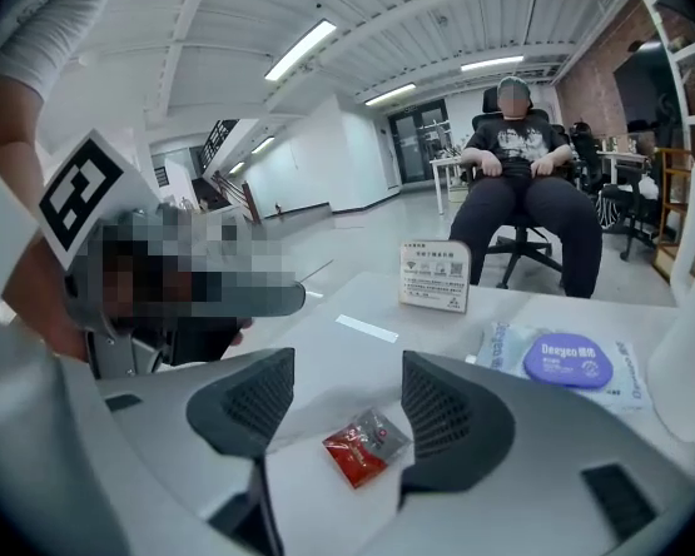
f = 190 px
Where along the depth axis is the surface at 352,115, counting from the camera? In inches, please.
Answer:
Roughly 137.0 in from the viewpoint.
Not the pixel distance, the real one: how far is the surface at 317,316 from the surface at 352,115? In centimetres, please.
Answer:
Estimated: 491.5 cm.
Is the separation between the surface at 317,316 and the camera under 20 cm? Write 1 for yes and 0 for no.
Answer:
0
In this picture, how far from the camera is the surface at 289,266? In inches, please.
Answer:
Roughly 78.9 in.
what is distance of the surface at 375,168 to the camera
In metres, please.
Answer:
It's 4.355 m away.
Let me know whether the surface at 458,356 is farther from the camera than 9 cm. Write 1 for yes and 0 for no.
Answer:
1
